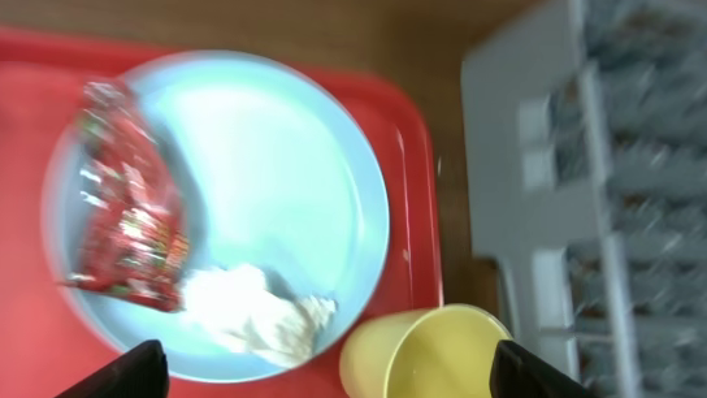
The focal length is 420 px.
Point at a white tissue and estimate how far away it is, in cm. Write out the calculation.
Position in the image: (261, 324)
Endpoints: (185, 283), (313, 340)
Size in pixels = sqrt((313 - 185)^2 + (340 - 283)^2) = 140 px
Physical size: about 7.5 cm
Depth = focal length * physical size / size in pixels = 420 * 7.5 / 140 = 22.5 cm
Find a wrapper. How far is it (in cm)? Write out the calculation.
Position in the image: (134, 242)
Endpoints: (125, 299), (138, 112)
Size in pixels = sqrt((138 - 125)^2 + (299 - 112)^2) = 187 px
Physical size: about 9.5 cm
Depth = focal length * physical size / size in pixels = 420 * 9.5 / 187 = 21.3 cm
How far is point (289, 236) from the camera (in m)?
0.262
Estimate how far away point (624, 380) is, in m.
0.202
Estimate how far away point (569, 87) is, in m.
0.243
